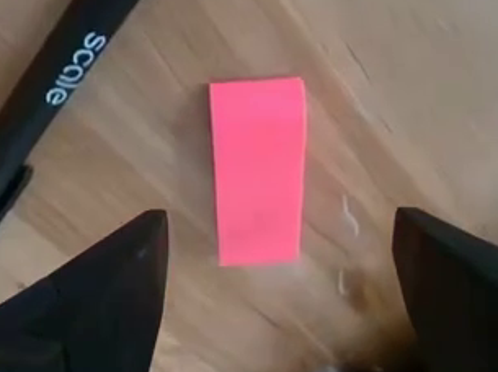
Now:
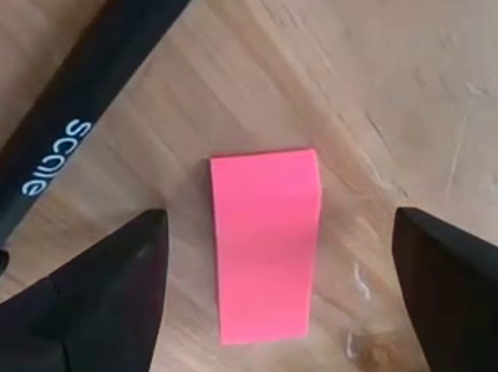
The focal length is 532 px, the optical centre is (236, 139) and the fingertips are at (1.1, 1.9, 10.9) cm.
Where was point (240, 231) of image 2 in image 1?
[235, 156]
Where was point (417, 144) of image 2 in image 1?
[395, 76]
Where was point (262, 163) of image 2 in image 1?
[254, 90]
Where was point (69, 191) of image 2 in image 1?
[86, 109]
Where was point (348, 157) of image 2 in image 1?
[332, 86]
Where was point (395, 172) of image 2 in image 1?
[377, 103]
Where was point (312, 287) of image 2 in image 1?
[302, 216]
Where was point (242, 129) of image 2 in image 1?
[237, 56]
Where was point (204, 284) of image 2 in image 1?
[205, 209]
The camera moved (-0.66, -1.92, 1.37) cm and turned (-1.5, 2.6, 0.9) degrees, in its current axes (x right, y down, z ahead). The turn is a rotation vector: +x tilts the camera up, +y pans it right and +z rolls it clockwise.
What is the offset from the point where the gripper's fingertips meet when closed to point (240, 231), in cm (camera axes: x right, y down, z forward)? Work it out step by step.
In image 1: (235, 156)
Lens distortion: small
With the camera's turn undone = (235, 156) rotated by (1.5, -2.6, -0.9) degrees = (211, 142)
Shift in y = 142 - 231 = -89 px
Pixels from centre = 142 - 139 = 3 px
Depth = (focal length * move down - pixels from centre * move ahead) / shift = (532 * (-1.92) - 3 * 1.37) / (-89) = (-1021.44 - 4.11) / (-89) = -1025.55 / (-89) = 11.5 cm
Right of the camera = (x - centre x) * depth / focal length = (240 - 236) * 11.5 / 532 = 0.1 cm
Down from the camera = (y - centre y) * depth / focal length = (231 - 139) * 11.5 / 532 = 2.0 cm
Offset = (right, down, depth) - fingertips = (0.1, 2.0, 11.5) - (1.1, 1.9, 10.9) = (-1.0, 0.1, 0.6) cm
Is that point where the fingertips would close? yes
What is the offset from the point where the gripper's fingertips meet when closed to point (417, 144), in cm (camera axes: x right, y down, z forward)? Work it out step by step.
In image 1: (395, 76)
Lens distortion: small
With the camera's turn undone = (395, 76) rotated by (1.5, -2.6, -0.9) degrees = (368, 60)
Shift in y = 60 - 144 = -84 px
Pixels from centre = 60 - 139 = -79 px
Depth = (focal length * move down - pixels from centre * move ahead) / shift = (532 * (-1.92) - (-79) * 1.37) / (-84) = (-1021.44 - (-108.23)) / (-84) = -913.21 / (-84) = 10.9 cm
Right of the camera = (x - centre x) * depth / focal length = (417 - 236) * 10.9 / 532 = 3.7 cm
Down from the camera = (y - centre y) * depth / focal length = (144 - 139) * 10.9 / 532 = 0.1 cm
Offset = (right, down, depth) - fingertips = (3.7, 0.1, 10.9) - (1.1, 1.9, 10.9) = (2.6, -1.8, 0.0) cm
Is that point where the fingertips would close? maybe
